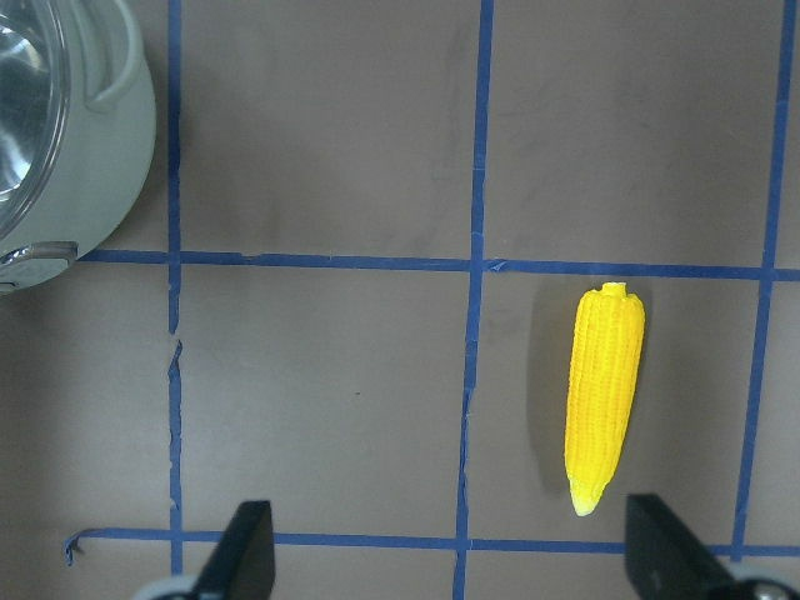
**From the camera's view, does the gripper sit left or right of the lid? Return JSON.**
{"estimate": "right"}

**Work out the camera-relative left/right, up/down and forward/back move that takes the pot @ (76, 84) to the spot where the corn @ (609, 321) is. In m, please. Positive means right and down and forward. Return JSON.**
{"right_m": 0.339, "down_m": 0.139, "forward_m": 0.103}

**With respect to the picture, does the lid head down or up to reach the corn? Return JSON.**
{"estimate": "down"}

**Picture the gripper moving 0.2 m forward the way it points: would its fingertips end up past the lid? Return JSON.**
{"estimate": false}

